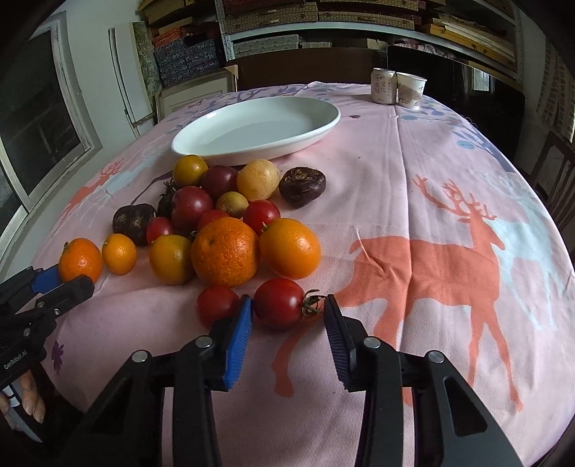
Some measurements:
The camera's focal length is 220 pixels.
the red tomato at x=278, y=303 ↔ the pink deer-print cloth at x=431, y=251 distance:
12.2 cm
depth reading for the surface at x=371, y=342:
7.5 cm
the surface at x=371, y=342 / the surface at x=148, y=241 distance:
18.7 cm
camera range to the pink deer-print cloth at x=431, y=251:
14.6 cm
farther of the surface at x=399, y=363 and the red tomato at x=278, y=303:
The red tomato at x=278, y=303
